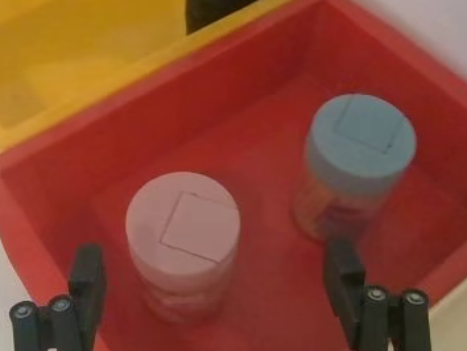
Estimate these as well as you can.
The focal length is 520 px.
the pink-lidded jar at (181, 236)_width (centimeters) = 4.6
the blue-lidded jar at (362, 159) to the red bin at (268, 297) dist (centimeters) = 9.7
